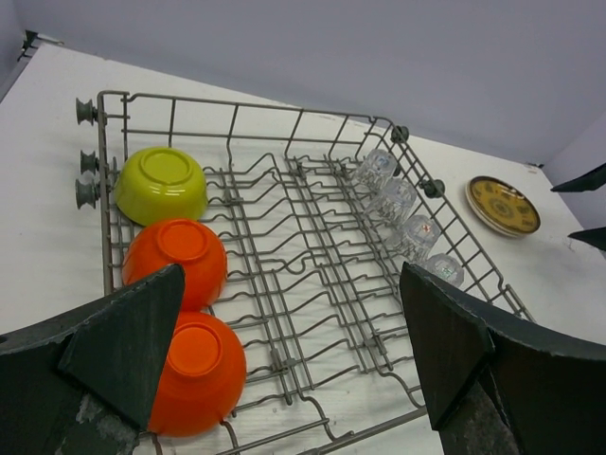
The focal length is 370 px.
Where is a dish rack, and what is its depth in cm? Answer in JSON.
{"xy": [310, 303], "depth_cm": 45.1}
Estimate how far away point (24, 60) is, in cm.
55.4
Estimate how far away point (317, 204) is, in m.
0.56
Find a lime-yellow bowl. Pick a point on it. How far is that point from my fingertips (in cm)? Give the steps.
Where the fingertips would meet: pixel (288, 291), depth ≈ 14.8 cm
Lime-yellow bowl: pixel (161, 185), depth ≈ 41.0 cm
Forward = object depth - fingertip depth = 41.0 - 14.8 = 26.2 cm
Right of the fingertips ≈ -15.6 cm
Down from the fingertips ≈ -7.5 cm
Straight-line distance = sqrt(forward^2 + right^2 + down^2) = sqrt(26.2^2 + (-15.6)^2 + (-7.5)^2) = 31.4 cm
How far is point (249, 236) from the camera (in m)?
0.48
